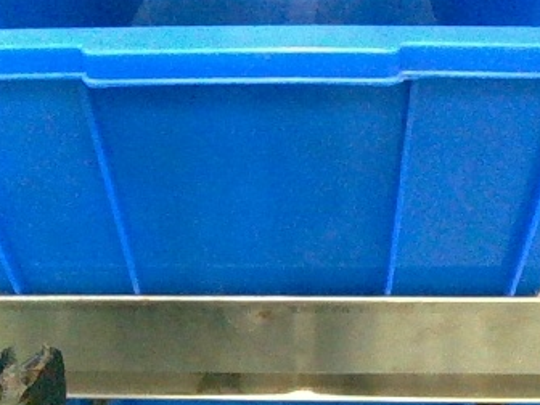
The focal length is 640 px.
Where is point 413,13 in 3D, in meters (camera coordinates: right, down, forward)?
(0.148, -0.194, 0.661)

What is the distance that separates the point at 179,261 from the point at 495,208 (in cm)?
16.3

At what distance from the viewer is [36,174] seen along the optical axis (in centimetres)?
30.7

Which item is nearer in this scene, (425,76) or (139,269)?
(425,76)

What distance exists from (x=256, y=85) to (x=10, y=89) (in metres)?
0.104

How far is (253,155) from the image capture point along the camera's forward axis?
0.291 metres

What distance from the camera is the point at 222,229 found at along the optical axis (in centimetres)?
32.4

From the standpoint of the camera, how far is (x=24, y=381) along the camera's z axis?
90mm

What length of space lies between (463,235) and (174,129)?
15.0 cm

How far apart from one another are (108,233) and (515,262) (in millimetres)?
209

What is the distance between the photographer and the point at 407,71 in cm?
24.7

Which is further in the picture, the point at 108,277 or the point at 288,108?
the point at 108,277

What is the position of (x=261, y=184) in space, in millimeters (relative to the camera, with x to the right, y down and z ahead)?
(-4, -8, 302)

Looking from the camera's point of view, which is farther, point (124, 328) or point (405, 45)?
point (124, 328)

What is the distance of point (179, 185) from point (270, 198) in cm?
4.4

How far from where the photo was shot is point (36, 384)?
9.0 cm

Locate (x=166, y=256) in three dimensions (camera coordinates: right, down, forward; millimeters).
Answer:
(-54, 28, 338)

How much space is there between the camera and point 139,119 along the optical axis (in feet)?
0.923

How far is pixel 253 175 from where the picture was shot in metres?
0.299

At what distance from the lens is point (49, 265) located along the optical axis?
0.347 meters

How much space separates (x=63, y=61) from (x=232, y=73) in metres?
0.067
